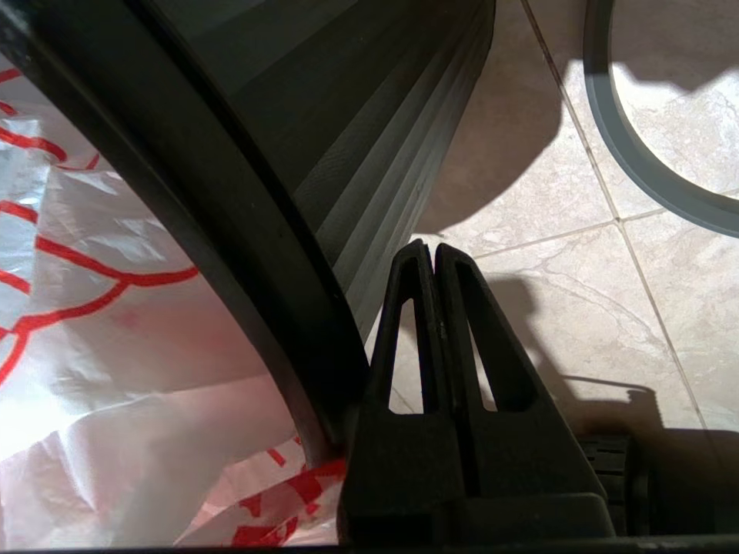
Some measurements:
Is it the spot at pixel (649, 182) or the spot at pixel (491, 205) that's farther from the camera?

The spot at pixel (491, 205).

Hey, which is nearer the camera, the spot at pixel (526, 98) or the spot at pixel (612, 460)?

The spot at pixel (526, 98).

I'm trying to tell which is farther from the camera, the spot at pixel (468, 191) or the spot at pixel (616, 111).

The spot at pixel (468, 191).

What is the depth value of the spot at pixel (573, 121) in meters?

0.31 meters.

